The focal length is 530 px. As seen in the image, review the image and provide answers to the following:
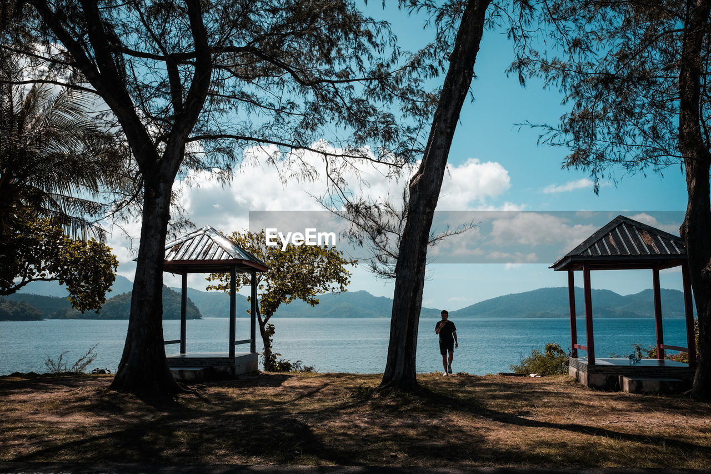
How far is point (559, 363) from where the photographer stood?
15453mm

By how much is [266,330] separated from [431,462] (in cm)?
1537

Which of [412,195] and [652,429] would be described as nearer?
[652,429]

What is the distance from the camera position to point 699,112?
9102 millimetres

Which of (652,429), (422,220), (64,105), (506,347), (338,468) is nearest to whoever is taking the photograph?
(338,468)

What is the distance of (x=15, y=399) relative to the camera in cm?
866

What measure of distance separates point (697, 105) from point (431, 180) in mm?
4716

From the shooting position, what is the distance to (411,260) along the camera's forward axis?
878 cm

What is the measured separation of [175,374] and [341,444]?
668 cm

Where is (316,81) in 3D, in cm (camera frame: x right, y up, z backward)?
(-82, 326, -1112)

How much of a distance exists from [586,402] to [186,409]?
6.23 meters

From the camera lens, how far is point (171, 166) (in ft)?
32.5

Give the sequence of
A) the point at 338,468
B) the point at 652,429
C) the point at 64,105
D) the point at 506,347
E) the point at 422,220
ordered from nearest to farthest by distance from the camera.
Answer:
the point at 338,468, the point at 652,429, the point at 422,220, the point at 64,105, the point at 506,347

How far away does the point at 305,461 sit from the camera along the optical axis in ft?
16.2

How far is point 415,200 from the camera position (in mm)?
9031

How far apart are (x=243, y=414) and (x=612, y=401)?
19.0ft

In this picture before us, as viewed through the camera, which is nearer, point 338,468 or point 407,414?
point 338,468

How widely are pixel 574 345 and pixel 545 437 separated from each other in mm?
6693

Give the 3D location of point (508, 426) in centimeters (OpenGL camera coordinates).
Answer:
(190, -235, -658)

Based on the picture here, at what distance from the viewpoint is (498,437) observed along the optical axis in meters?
5.96

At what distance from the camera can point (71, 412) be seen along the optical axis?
7527 millimetres

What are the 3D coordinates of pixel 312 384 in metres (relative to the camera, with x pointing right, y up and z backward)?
(-0.88, -3.02, -10.89)

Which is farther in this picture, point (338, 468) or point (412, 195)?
point (412, 195)
